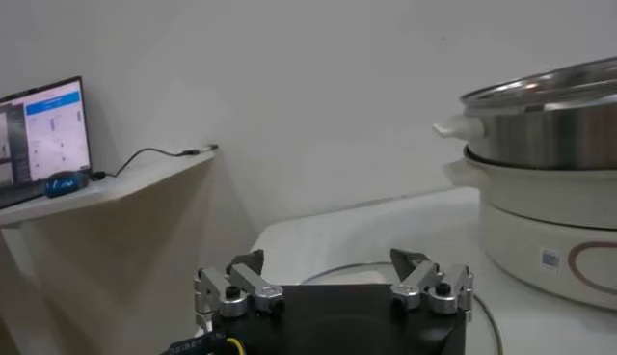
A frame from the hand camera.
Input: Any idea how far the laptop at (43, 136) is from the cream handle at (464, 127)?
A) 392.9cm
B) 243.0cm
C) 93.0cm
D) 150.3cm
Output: C
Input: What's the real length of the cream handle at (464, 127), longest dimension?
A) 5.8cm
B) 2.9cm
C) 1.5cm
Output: A
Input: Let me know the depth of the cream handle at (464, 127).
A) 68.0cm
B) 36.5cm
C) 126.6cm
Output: B
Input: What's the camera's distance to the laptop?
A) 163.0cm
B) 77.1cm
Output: B
